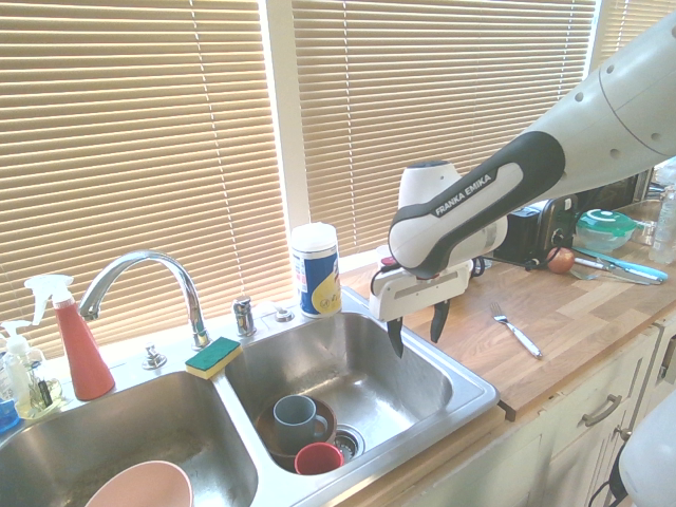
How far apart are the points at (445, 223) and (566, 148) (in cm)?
14.9
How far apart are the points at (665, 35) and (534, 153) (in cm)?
12.8
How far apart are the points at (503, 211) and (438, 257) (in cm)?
10.4
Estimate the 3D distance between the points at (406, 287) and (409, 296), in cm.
1.8
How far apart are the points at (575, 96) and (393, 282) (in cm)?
36.9
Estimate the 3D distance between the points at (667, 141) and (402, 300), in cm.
42.5
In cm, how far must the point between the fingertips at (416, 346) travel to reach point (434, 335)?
4.3
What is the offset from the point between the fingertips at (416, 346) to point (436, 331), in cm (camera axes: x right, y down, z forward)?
3.8, -3.0, 0.1
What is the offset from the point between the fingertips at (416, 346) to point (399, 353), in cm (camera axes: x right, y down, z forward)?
-3.7, 0.4, -3.4
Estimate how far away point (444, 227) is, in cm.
50.0
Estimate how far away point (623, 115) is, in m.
0.363
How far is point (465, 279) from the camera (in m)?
0.760
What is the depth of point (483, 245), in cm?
57.3
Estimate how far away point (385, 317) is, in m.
0.697
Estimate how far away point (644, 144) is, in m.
0.371
